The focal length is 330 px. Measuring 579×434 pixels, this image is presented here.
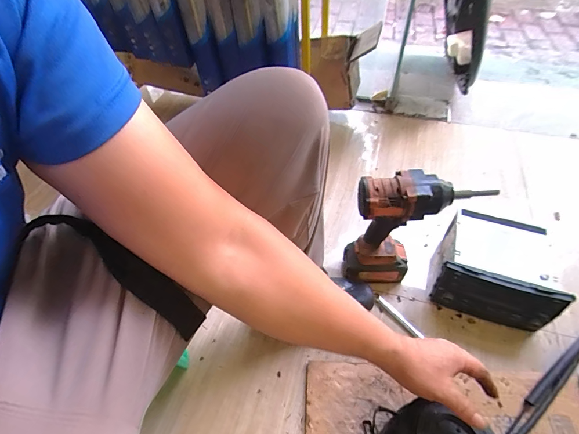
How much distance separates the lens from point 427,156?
0.99 m

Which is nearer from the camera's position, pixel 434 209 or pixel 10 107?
pixel 10 107

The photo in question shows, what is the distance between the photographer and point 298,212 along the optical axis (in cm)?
36.5

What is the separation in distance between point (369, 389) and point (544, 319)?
13.87 inches

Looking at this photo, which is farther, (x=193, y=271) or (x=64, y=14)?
(x=193, y=271)

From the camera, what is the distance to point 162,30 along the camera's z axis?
0.80m

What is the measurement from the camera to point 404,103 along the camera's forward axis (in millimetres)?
1182

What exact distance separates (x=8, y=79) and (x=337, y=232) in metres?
0.76

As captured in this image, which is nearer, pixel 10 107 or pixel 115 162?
pixel 10 107

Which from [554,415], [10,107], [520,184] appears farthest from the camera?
[520,184]

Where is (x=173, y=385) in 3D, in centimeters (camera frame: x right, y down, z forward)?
(-22.0, 31.9, 61.6)

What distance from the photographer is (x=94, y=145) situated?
0.21 metres

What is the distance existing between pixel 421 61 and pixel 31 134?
1.61m

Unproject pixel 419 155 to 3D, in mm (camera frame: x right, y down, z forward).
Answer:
(399, -188, 1003)

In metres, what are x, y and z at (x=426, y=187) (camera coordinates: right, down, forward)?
(0.222, -0.049, 0.529)

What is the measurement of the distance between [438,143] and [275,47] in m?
0.63

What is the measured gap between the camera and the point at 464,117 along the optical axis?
1.12 metres

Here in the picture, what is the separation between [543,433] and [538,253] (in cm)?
32.4

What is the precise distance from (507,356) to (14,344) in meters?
0.76

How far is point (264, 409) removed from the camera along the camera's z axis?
58.4cm

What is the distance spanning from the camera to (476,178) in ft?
3.12

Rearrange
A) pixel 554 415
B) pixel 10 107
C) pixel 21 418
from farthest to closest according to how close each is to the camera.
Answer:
1. pixel 554 415
2. pixel 21 418
3. pixel 10 107

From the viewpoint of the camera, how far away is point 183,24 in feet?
2.54
